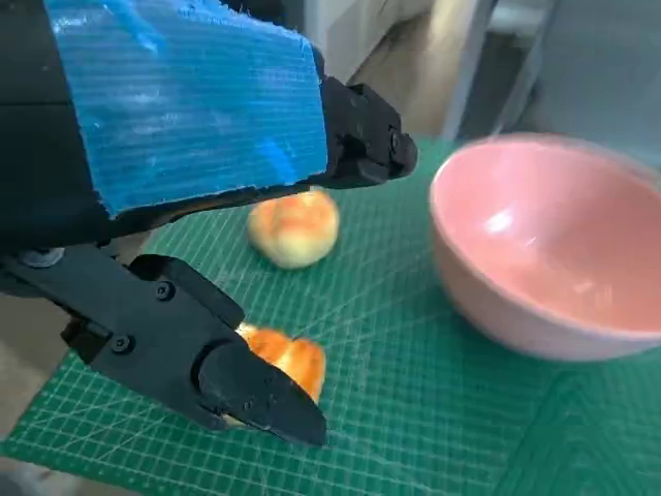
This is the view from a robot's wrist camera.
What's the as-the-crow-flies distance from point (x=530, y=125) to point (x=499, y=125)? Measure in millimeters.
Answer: Roughly 95 mm.
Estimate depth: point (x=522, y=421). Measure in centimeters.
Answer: Roughly 27.5 cm.
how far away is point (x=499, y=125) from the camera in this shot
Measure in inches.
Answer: Roughly 45.1 in.
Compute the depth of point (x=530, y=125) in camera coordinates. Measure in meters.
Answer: Roughly 1.069 m.
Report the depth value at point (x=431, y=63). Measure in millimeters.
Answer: Roughly 2306 mm.
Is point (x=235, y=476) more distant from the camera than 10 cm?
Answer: Yep.
